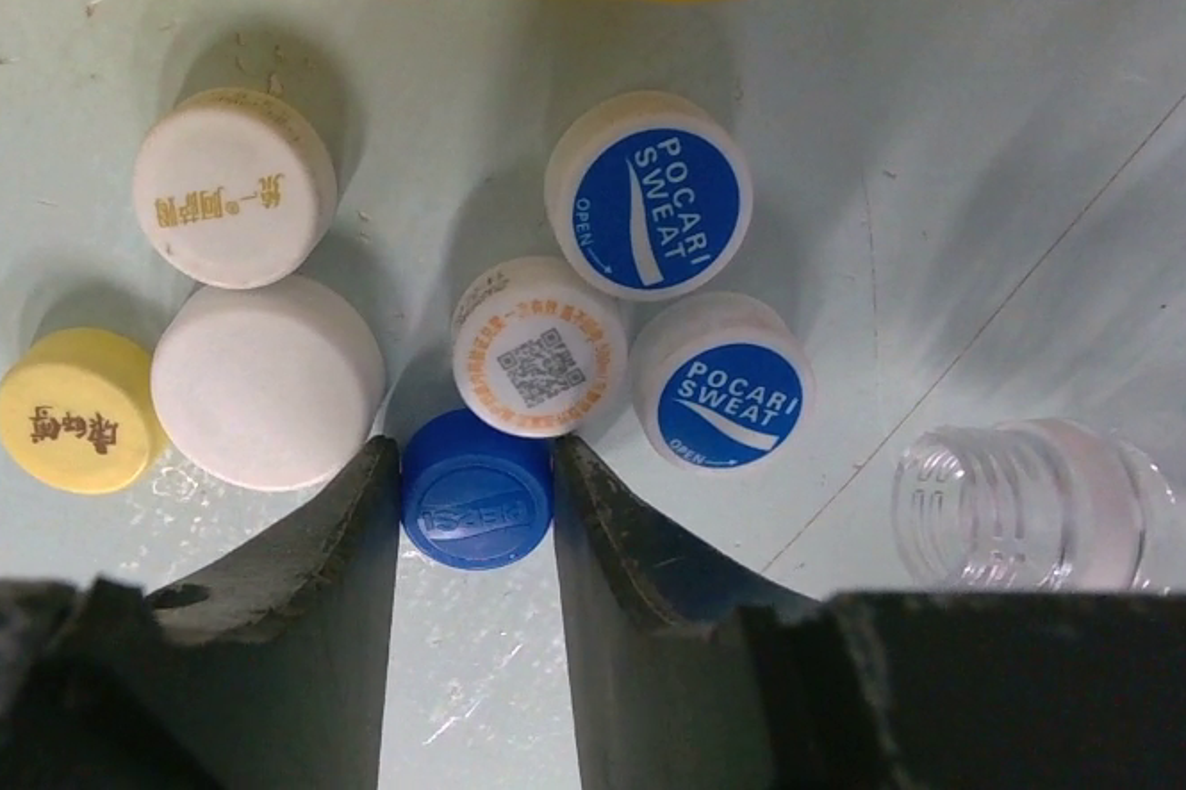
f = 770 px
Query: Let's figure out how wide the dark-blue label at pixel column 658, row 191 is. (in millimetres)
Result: approximately 24mm
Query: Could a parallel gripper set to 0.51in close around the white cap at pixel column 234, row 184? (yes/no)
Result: no
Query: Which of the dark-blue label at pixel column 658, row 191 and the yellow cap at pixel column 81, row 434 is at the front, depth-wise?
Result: the dark-blue label
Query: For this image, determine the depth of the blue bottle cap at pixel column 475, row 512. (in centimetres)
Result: approximately 13.7cm
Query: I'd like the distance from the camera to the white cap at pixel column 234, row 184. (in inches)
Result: approximately 4.5in
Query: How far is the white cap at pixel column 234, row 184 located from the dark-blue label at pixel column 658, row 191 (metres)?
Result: approximately 0.063m
